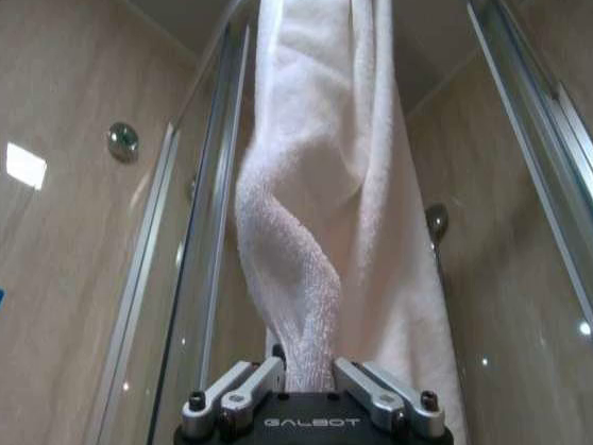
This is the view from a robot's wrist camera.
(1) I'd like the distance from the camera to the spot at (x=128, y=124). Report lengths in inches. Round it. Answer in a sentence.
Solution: From the viewpoint of this photo, the spot at (x=128, y=124) is 41 inches away.
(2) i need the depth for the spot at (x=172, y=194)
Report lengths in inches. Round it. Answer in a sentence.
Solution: Along the camera's viewing axis, the spot at (x=172, y=194) is 40 inches out.
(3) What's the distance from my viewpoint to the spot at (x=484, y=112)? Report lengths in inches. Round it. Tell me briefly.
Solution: The spot at (x=484, y=112) sits 49 inches from the camera.
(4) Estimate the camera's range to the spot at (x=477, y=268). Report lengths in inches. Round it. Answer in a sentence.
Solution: The spot at (x=477, y=268) appears at a camera distance of 42 inches.
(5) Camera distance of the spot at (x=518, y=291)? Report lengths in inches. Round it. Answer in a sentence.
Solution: The photo places the spot at (x=518, y=291) at a depth of 37 inches.
